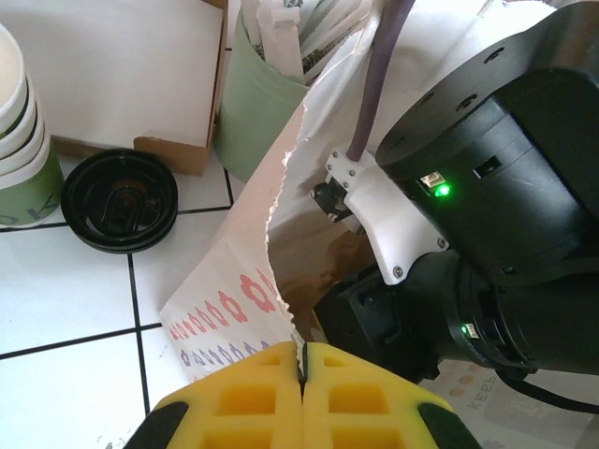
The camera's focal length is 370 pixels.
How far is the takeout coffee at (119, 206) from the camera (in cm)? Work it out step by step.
Physical size ~ 9.2 cm
Opposite edges: (119, 148), (119, 253)
Size in pixels = 253 - 148 = 105 px
Depth = focal length * physical size / size in pixels = 370 * 9.2 / 105 = 32.4 cm
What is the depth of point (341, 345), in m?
0.204
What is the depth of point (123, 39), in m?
0.360
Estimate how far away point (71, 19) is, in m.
0.349
